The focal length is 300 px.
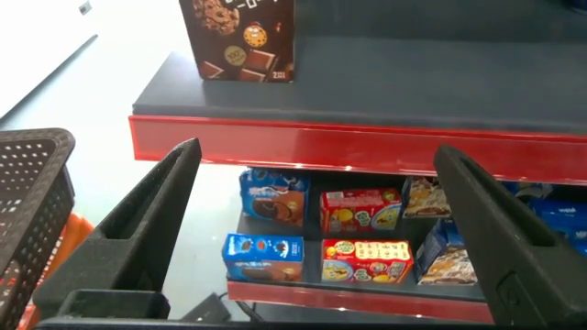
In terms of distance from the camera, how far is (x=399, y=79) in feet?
0.906

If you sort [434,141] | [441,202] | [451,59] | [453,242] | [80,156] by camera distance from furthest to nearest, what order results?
1. [80,156]
2. [441,202]
3. [453,242]
4. [451,59]
5. [434,141]

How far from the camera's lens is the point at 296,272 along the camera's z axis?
50.9cm

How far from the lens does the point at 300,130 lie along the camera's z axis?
0.247 metres

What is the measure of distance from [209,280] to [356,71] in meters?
0.976

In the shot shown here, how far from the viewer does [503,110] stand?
0.245 meters

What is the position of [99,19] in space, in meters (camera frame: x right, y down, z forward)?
(-1.416, -1.089, 2.164)

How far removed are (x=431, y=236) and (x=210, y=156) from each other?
1.261ft

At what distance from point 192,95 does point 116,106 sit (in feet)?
5.602

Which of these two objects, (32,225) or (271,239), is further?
(271,239)

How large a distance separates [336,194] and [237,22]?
0.400 meters

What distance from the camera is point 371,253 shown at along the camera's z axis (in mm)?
493

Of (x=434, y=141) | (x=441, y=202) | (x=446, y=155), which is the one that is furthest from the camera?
(x=441, y=202)

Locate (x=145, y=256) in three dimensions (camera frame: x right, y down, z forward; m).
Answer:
(-0.040, 0.024, 0.081)

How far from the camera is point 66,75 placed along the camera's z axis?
1860 mm

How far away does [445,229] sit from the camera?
453 mm

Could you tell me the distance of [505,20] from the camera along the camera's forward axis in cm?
35.5

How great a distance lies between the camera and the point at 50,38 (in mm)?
1826

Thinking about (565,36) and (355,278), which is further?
(355,278)

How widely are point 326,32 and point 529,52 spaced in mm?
212

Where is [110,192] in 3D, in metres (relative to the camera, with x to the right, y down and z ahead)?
(-0.824, 0.106, 1.341)

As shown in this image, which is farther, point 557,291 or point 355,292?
point 355,292

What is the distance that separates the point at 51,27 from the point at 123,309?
8.019 feet
